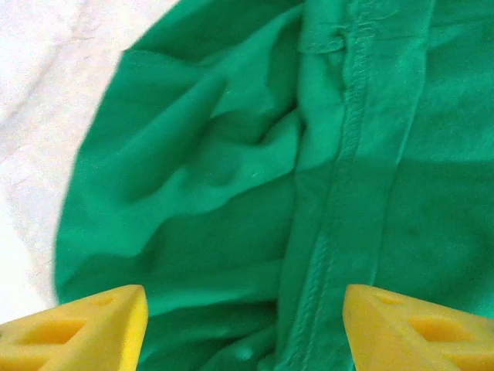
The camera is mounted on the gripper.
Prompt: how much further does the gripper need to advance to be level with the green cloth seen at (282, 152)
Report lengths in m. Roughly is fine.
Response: ~0.05 m.

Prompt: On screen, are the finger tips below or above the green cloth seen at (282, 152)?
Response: Below.

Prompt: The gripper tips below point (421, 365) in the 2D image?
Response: No.

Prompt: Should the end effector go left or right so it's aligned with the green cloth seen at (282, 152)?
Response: Right.

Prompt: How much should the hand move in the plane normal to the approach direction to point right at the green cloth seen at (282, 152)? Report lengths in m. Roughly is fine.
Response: 0.02 m to the right; 0.03 m up.

